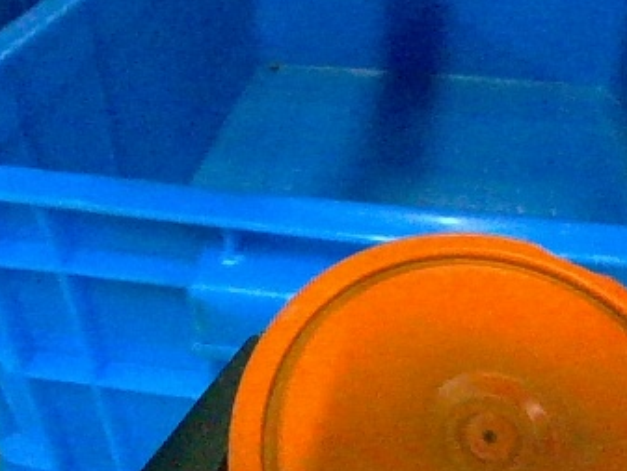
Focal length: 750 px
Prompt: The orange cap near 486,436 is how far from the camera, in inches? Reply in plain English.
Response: The distance between the lens and the orange cap near 486,436 is 2.6 in.

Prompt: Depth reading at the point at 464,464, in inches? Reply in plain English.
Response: By my estimate, the point at 464,464 is 2.5 in from the camera.

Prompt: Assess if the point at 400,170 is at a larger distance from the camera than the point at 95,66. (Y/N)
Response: Y

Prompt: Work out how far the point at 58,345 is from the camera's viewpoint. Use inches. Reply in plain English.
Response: The point at 58,345 appears at a camera distance of 10.0 in.

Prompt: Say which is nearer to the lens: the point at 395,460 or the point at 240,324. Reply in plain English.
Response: Of the point at 240,324 and the point at 395,460, the one nearer the lens is the point at 395,460.

